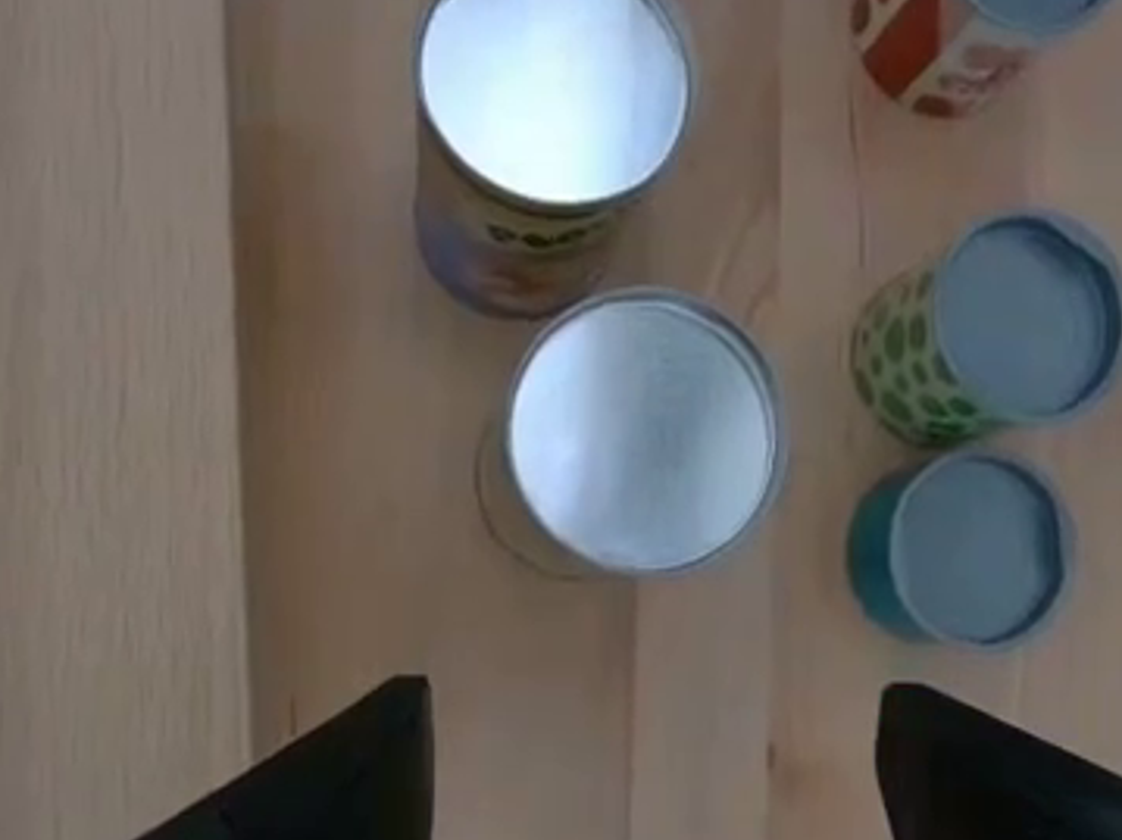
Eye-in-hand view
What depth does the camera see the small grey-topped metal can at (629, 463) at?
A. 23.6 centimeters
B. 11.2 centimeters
A
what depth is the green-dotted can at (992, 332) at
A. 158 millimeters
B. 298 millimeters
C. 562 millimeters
B
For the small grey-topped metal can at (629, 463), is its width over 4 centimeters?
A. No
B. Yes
B
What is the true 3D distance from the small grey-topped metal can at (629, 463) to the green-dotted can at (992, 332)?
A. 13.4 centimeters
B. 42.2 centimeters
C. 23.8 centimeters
A
